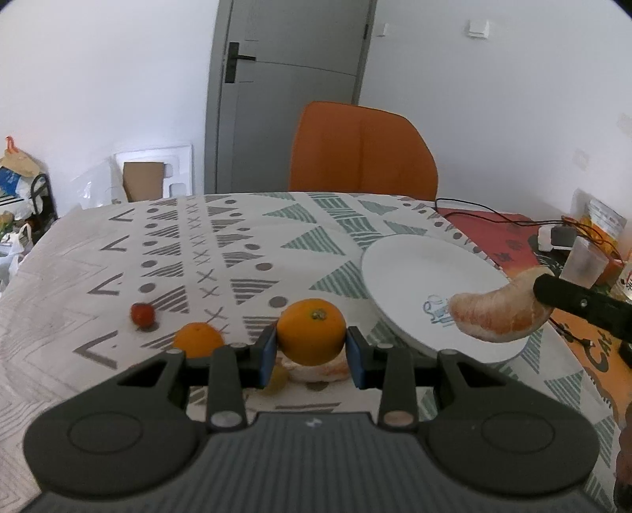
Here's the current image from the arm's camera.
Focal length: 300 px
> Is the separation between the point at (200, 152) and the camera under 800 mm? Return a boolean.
false
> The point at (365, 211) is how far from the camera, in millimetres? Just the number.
479
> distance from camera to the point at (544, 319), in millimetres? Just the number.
149
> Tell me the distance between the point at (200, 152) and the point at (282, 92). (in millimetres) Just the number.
552
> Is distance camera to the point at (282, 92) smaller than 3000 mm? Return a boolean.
true
